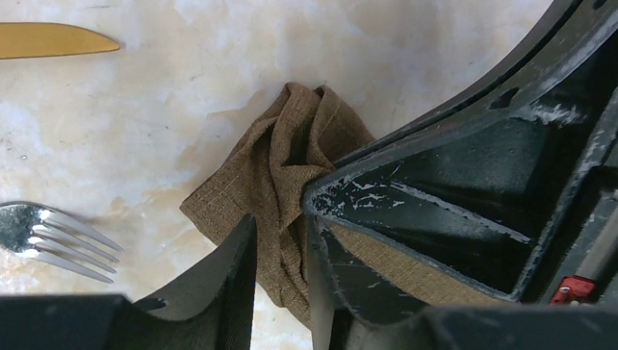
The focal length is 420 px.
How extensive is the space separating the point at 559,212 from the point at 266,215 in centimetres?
10.0

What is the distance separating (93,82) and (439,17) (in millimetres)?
169

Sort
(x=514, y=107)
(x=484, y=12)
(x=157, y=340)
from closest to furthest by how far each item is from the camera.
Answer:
(x=157, y=340)
(x=514, y=107)
(x=484, y=12)

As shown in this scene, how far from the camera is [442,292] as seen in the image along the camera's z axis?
0.602 ft

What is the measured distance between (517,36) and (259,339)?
212 millimetres

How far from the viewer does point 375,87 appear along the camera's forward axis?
8.29 inches

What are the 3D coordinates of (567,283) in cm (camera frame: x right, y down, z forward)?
(7.6, 3.2, 12.6)

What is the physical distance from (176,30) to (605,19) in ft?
0.496

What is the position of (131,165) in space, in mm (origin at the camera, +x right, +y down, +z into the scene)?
(-79, -4, 179)

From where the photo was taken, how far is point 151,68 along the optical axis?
17.6 cm

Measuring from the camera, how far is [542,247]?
0.429ft

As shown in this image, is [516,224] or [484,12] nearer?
[516,224]

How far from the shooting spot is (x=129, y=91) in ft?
0.574

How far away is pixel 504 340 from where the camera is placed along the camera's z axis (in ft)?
0.107

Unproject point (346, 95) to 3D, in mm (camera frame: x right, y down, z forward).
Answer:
(18, -39, 206)

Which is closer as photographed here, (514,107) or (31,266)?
(514,107)

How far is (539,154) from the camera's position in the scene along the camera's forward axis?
132 mm

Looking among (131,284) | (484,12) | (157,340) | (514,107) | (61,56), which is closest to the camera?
(157,340)

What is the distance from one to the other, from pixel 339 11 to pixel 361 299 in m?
0.159

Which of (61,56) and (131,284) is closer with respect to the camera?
(61,56)

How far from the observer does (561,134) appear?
0.126 metres

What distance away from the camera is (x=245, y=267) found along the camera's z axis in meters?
0.115

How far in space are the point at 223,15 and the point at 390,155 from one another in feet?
0.329
